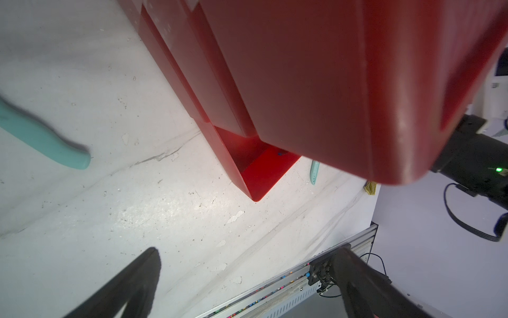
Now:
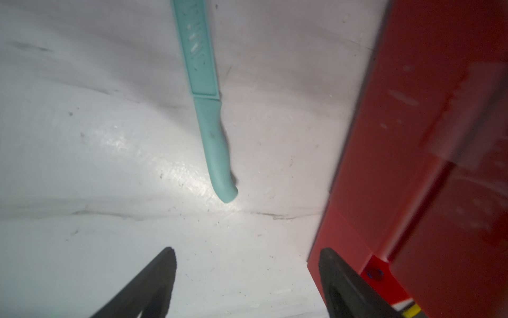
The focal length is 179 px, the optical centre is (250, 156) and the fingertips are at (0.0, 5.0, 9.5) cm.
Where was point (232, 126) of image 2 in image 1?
[30, 103]
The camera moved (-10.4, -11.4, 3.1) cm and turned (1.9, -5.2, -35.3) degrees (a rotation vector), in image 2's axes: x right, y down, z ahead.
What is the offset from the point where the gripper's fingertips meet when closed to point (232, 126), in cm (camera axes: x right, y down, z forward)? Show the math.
Same point in image 1: (30, 103)
Lens distortion: small
With the camera's turn undone = (30, 103) rotated by (-1.9, 5.2, 35.3) degrees = (129, 13)
Parallax in y = 13 - 126 = -113 px
Pixels from centre = 13 - 156 = -143 px
Depth = (focal length * move down - pixels from centre * move ahead) / parallax = (179 * (-11.4) - (-143) * 3.1) / (-113) = (-2040.6 - (-443.3)) / (-113) = -1597.3 / (-113) = 14.1 cm
Right of the camera: about -1.4 cm
Down from the camera: about -2.2 cm
From the fingertips = (right, down, depth) - fingertips = (-1.4, -2.2, 14.1) - (0.0, 5.0, 9.5) = (-1.4, -7.2, 4.6) cm
Is that point where the fingertips would close? no
